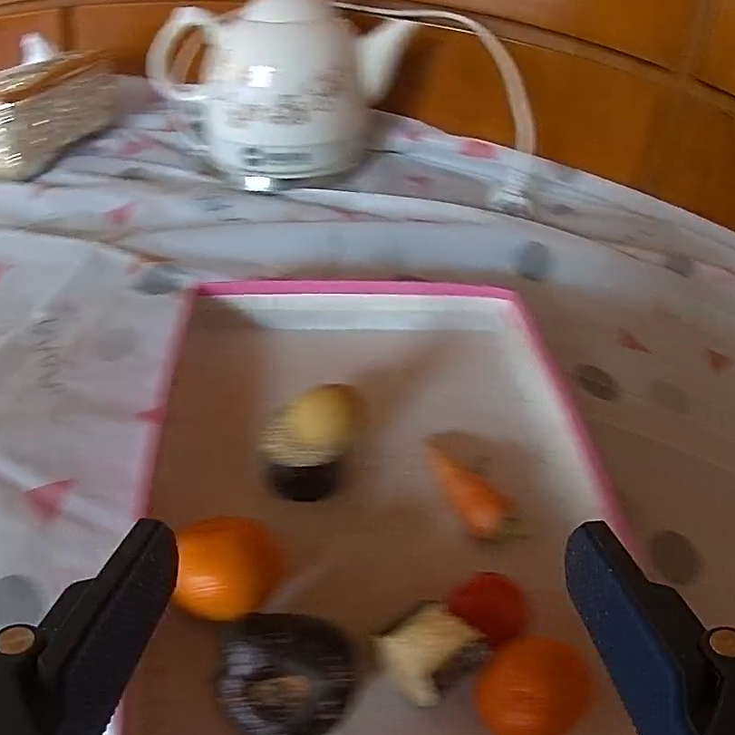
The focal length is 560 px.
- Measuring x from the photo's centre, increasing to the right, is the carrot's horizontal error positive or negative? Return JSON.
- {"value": "positive"}
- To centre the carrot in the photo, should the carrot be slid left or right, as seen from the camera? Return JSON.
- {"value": "left"}
